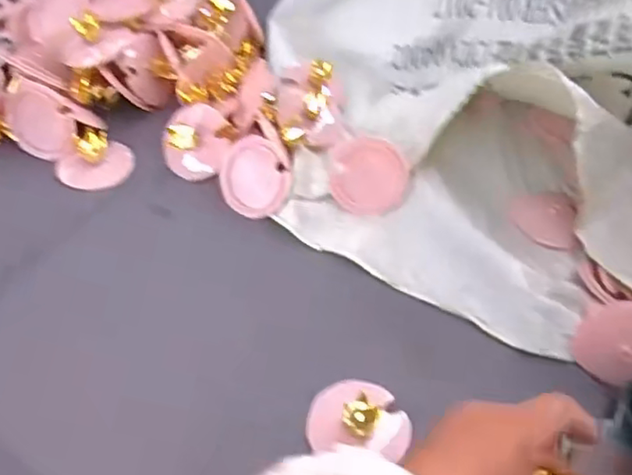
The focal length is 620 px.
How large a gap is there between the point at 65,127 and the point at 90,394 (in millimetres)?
264

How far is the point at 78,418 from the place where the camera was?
1.618 ft

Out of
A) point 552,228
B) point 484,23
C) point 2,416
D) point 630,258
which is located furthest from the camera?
point 484,23

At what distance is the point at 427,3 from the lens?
75.6cm

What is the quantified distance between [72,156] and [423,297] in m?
0.369

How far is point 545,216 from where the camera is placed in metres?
0.643

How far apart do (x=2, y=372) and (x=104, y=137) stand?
0.246m

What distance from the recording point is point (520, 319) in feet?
1.754

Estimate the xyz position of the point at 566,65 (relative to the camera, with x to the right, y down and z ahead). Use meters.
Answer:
(0.259, -0.178, 0.642)

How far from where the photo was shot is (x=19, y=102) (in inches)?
24.08

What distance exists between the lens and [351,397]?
46.0 cm

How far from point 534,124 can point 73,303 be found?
55.4cm

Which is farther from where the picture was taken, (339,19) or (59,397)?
(339,19)

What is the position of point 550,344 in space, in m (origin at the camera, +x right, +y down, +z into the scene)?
(0.197, 0.090, 0.521)

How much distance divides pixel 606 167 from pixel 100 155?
0.488 meters

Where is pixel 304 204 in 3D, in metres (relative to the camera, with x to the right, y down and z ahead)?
(-0.011, -0.032, 0.605)

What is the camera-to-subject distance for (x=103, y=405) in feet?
1.652

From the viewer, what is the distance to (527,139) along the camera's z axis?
729mm

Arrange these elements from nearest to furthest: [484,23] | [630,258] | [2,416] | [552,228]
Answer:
[2,416], [630,258], [552,228], [484,23]

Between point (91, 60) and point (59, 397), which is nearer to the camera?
point (59, 397)

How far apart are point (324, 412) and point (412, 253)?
7.24 inches

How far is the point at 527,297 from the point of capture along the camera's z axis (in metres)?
0.538

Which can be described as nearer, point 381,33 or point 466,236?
point 466,236
